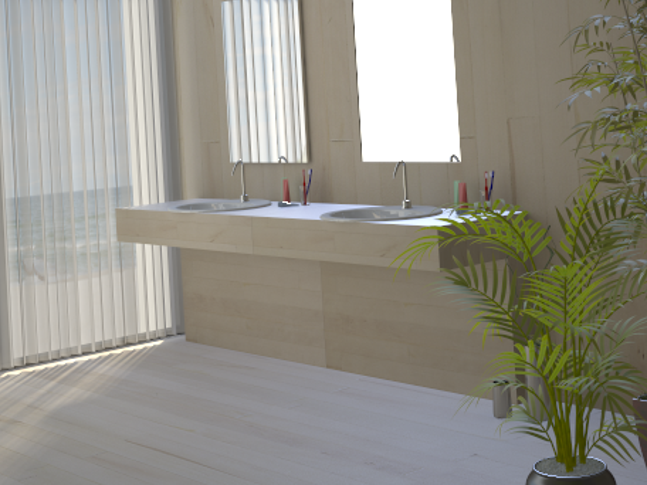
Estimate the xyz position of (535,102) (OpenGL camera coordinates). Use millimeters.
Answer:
(877, 574, -5152)

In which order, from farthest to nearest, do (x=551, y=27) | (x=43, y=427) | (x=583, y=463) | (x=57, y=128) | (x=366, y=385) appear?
(x=57, y=128)
(x=366, y=385)
(x=43, y=427)
(x=551, y=27)
(x=583, y=463)

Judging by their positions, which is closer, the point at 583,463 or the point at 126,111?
the point at 583,463

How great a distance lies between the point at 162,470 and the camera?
4.71 metres

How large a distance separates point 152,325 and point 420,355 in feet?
6.40

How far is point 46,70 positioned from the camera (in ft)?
21.4

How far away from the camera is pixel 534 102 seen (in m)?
5.16

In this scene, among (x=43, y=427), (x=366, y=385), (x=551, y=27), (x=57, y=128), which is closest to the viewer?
(x=551, y=27)

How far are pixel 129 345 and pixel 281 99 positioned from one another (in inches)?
66.5

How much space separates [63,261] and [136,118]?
87cm

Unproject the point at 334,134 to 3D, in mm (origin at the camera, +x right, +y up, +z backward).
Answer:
(52, 531, -6149)

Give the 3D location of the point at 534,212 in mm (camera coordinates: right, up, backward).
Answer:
(875, 128, -5238)

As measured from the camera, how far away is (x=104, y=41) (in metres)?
6.75

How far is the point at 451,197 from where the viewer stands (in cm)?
559

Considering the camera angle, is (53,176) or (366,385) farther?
(53,176)

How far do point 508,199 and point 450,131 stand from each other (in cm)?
44

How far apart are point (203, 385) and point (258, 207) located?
0.89m

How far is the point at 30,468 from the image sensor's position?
484 cm

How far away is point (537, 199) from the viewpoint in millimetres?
5219

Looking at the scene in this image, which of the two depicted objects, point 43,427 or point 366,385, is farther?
point 366,385

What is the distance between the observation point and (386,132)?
19.3 feet

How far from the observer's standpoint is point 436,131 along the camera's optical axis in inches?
221

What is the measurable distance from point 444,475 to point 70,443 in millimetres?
1593
